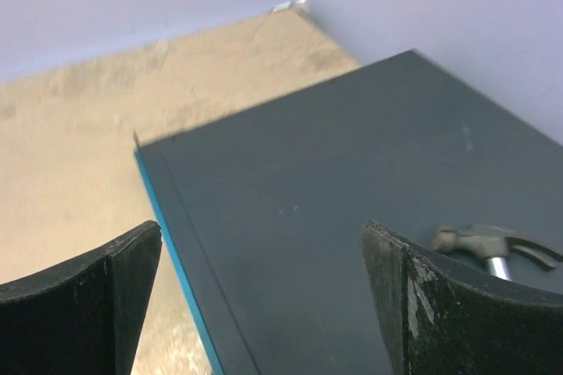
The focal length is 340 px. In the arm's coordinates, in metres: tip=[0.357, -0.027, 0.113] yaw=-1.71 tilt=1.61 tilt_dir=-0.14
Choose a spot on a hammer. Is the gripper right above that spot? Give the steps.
Hammer: at (493, 244)
Where the gripper would land: (269, 288)
Offset right in the image ≈ 0.129 m
Offset up in the image ≈ 0.017 m
Image right, in the arm's axes = (cos(yaw), sin(yaw)) = (cos(-1.71), sin(-1.71)) = (-0.139, -0.990)
Image up, in the arm's axes = (-sin(yaw), cos(yaw)) = (0.990, -0.139)
Move = offset right × image right + offset up × image up = 0.129 × (-0.139, -0.990) + 0.017 × (0.990, -0.139) = (-0.001, -0.130) m
Target = tip + move = (0.357, -0.027) + (-0.001, -0.130) = (0.356, -0.157) m
Length of the move = √((-0.001)² + (-0.130)²) = 0.130 m
Lined up (within 0.02 m)? 0.130 ≥ 0.02, so no
